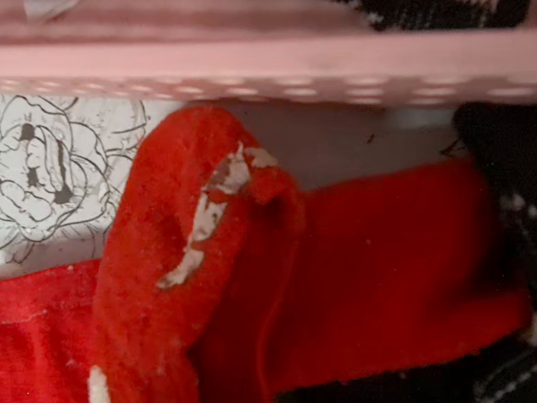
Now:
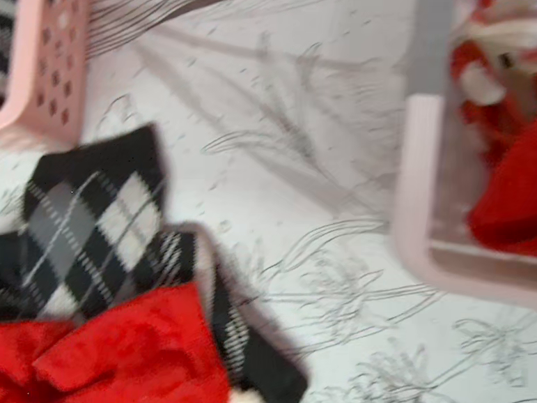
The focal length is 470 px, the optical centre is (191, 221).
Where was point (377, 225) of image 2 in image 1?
out of view
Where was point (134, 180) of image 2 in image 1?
out of view
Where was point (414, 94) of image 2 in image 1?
out of view
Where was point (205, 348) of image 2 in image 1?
out of view
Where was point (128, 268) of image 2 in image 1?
out of view
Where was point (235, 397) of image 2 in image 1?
out of view
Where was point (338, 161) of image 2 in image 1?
out of view
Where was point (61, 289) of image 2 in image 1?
out of view
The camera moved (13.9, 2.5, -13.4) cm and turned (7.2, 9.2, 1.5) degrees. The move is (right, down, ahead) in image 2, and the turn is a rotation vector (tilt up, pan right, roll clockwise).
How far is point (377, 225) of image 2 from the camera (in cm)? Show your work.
In image 1: out of view, so can't triangulate
Estimated depth ~ 25.0 cm
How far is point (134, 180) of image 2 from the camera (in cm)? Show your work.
In image 1: out of view, so can't triangulate
Estimated depth ~ 25.6 cm
